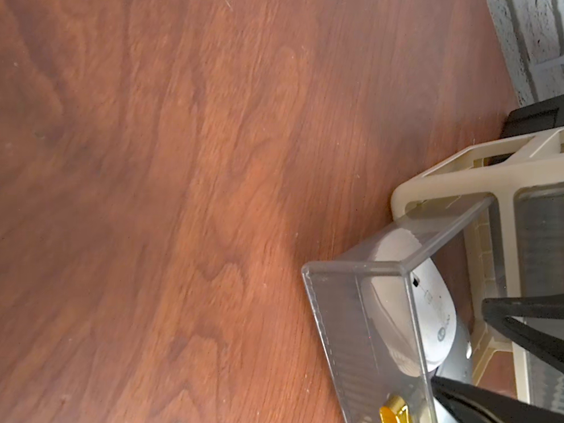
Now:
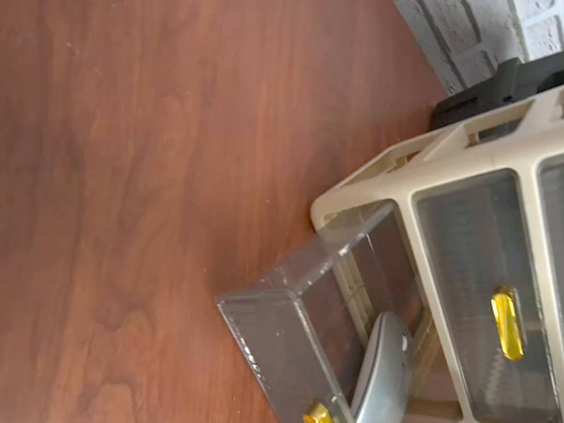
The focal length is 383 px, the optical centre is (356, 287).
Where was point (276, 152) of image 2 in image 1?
[371, 128]
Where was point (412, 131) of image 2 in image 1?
[488, 134]
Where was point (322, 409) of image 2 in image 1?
[401, 403]
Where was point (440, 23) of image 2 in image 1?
[526, 30]
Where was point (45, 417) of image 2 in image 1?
[137, 358]
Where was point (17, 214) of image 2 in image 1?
[140, 137]
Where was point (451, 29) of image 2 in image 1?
[535, 38]
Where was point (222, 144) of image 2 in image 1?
[326, 108]
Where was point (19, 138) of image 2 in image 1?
[152, 57]
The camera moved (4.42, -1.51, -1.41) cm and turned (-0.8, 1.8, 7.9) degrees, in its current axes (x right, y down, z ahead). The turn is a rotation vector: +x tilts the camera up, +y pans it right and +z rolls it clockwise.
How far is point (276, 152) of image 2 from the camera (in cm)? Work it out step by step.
Match in image 1: (371, 128)
Lens distortion: small, but non-square pixels can throw off triangulation
Depth by eye ≈ 27.2 cm
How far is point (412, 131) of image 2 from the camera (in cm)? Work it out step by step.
Match in image 1: (488, 134)
Lens distortion: small, but non-square pixels can throw off triangulation
Depth by eye ≈ 45.6 cm
